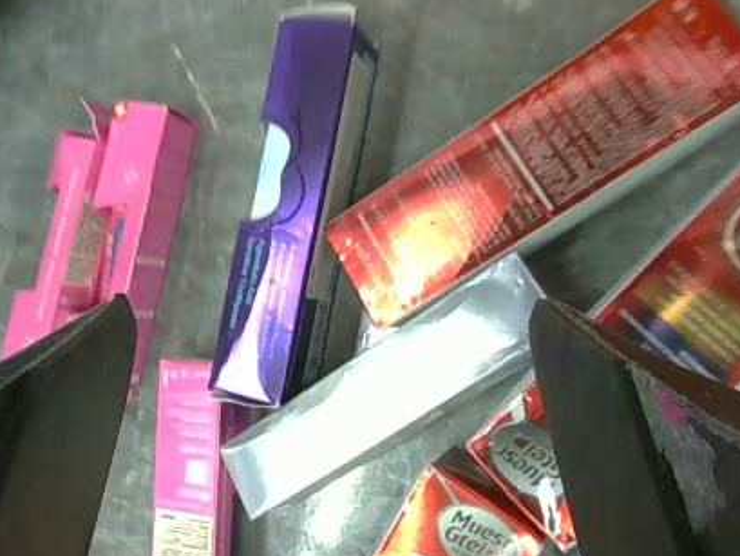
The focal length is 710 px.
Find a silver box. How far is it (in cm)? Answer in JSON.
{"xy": [465, 343], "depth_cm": 29.9}
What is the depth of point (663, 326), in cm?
27.8
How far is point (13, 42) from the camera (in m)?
0.487
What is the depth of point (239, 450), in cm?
33.2
